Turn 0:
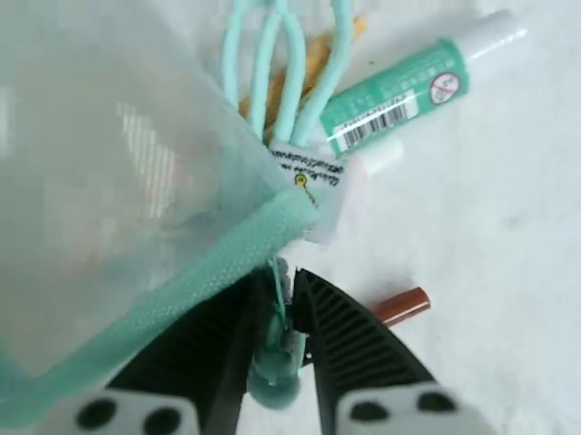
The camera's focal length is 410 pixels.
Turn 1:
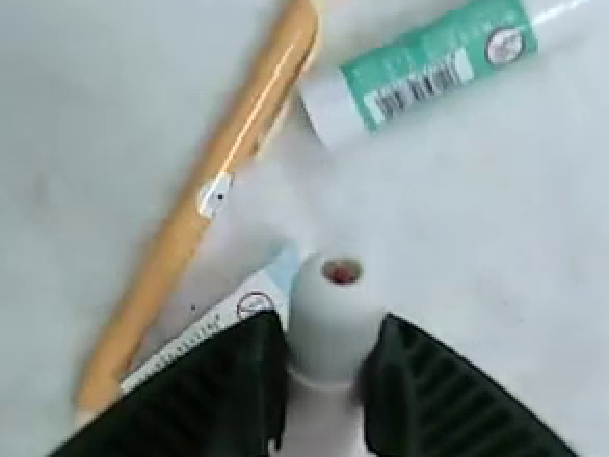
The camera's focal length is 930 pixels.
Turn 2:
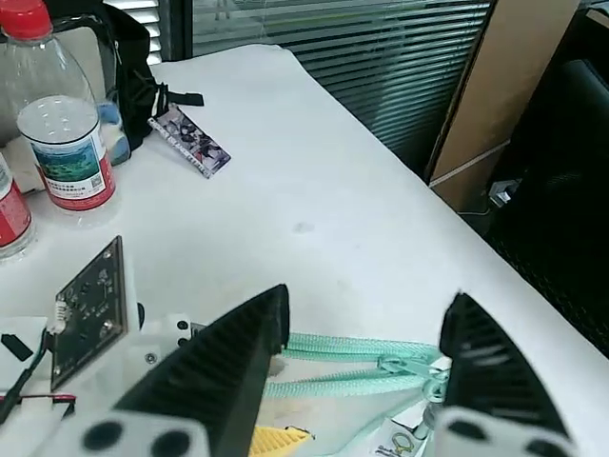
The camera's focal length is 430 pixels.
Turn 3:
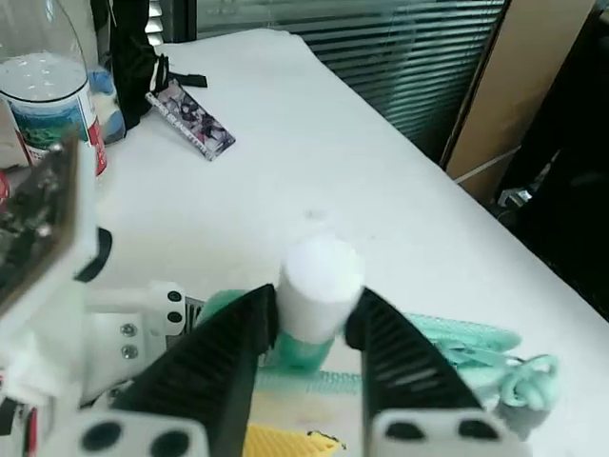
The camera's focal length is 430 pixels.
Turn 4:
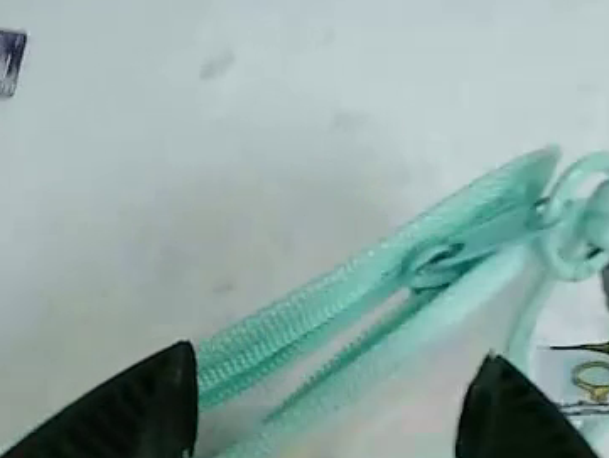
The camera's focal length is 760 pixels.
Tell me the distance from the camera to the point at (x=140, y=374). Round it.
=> 5 in
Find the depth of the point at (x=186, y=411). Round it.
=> 5 in
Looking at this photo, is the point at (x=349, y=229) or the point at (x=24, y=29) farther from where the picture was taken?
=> the point at (x=24, y=29)
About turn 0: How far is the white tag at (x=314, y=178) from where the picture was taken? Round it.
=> 6 in
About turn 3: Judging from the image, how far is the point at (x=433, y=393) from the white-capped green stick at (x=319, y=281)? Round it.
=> 2 in
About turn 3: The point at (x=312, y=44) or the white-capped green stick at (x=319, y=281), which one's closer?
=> the white-capped green stick at (x=319, y=281)
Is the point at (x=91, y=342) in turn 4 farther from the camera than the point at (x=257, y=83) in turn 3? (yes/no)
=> no
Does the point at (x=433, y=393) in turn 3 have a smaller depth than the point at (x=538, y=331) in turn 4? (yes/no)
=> yes
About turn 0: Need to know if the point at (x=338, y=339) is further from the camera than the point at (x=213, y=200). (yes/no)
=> no
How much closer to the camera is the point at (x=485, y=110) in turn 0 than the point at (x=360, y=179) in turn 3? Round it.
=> 15 in
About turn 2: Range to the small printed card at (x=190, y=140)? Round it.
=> 22 in
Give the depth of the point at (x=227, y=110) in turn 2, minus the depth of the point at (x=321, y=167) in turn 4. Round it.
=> 9 in
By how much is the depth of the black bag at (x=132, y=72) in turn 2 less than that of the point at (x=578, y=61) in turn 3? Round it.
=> 36 in
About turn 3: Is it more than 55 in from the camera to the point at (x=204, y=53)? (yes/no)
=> no
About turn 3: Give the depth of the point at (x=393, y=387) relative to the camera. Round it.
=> 4 in
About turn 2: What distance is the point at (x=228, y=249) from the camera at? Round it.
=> 19 in
